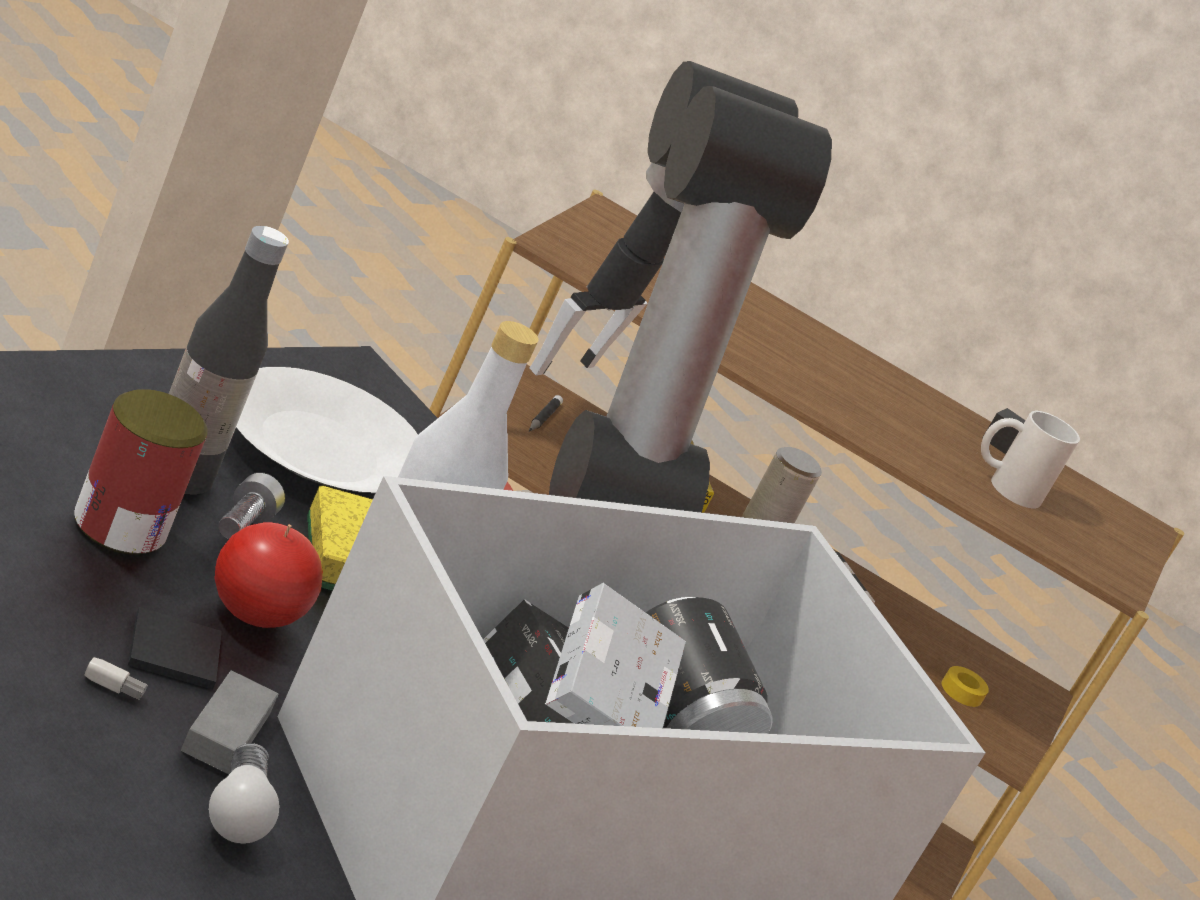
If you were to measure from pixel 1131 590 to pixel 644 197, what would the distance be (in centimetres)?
237.8

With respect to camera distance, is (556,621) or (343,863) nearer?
(343,863)

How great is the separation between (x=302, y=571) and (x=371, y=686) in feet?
0.64

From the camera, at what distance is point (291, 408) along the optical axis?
2.03 m

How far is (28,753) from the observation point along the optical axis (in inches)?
59.44

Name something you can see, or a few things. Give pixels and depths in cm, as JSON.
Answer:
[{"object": "bulb", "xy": [245, 797], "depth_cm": 149.6}, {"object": "box", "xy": [229, 721], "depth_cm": 159.0}]

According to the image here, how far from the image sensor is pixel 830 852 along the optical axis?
1.57 m

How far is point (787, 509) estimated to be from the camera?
2.98 metres

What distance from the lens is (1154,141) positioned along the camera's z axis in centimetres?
444.5

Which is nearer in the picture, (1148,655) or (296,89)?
(296,89)

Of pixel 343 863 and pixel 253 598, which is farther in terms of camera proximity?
pixel 253 598

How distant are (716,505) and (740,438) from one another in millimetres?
1564

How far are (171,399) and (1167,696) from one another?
307.8 centimetres

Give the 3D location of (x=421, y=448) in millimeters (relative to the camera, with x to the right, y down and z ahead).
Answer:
(-132, -1, 1670)

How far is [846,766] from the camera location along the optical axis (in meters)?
1.52

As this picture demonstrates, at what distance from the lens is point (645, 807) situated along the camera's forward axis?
146.3cm

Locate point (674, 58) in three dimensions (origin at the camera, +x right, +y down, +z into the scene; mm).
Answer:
(157, -824, 4762)

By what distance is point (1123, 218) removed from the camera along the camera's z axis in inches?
177.71
